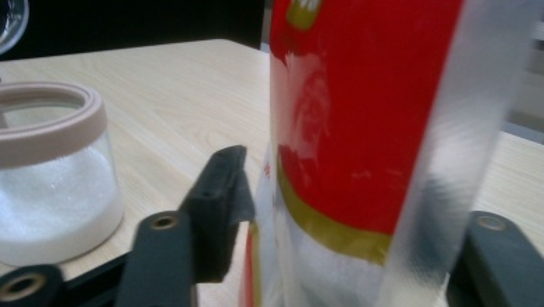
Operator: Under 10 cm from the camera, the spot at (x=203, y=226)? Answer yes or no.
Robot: yes
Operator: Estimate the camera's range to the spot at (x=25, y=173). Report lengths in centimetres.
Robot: approx. 15.3 cm
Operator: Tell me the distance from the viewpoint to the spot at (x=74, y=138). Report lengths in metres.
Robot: approx. 0.160 m
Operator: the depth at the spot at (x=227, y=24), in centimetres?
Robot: approx. 125.7 cm
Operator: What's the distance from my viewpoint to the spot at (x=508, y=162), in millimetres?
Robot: approx. 350 mm
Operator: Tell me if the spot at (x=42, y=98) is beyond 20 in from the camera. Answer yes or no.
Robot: no
